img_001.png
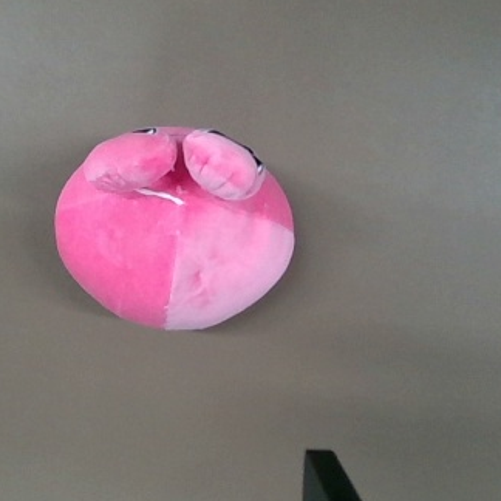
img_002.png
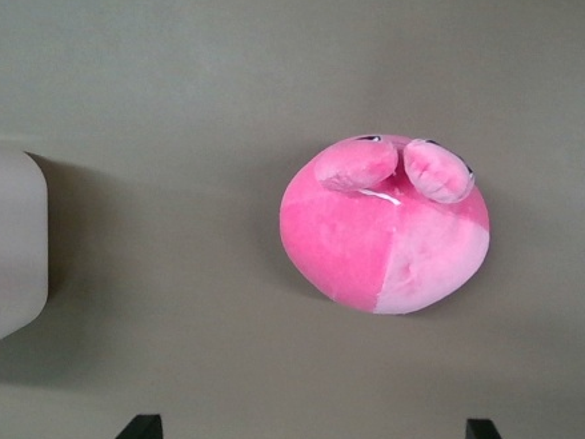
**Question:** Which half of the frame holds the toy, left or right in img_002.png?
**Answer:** right

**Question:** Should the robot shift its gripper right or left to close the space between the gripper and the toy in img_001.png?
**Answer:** right

